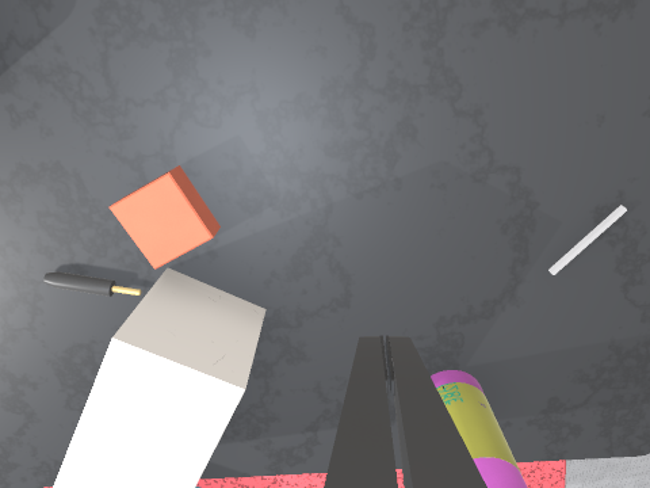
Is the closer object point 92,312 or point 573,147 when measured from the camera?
point 573,147

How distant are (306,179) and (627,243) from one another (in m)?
0.215

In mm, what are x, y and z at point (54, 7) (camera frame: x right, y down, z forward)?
(-147, -129, 278)

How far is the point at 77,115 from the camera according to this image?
0.977 ft

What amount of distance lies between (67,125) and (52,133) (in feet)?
0.035

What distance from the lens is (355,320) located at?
0.343 metres

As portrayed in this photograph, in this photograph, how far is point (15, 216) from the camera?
1.047ft

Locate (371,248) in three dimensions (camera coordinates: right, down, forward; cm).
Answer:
(3.1, 0.3, 32.4)

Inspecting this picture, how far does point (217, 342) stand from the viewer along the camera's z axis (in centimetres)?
28.2

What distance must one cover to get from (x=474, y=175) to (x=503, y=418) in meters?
0.189

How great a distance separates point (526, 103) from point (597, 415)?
0.794 ft

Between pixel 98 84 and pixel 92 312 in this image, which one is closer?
pixel 98 84

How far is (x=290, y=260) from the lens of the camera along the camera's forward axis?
1.076ft

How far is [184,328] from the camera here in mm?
279

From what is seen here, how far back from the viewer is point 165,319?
279 mm

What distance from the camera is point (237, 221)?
1.047 feet
